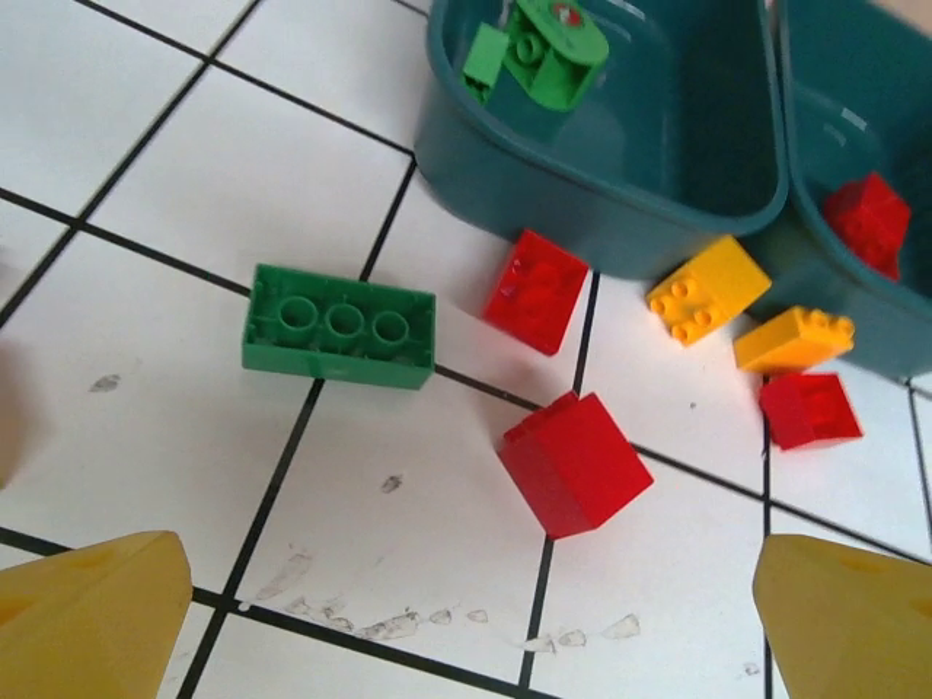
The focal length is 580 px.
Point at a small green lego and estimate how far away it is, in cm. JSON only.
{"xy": [490, 44], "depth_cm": 26.5}
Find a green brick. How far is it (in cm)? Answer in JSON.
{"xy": [318, 326], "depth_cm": 19.8}
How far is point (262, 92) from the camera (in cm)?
25.4
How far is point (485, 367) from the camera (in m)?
0.234
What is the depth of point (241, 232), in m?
0.223
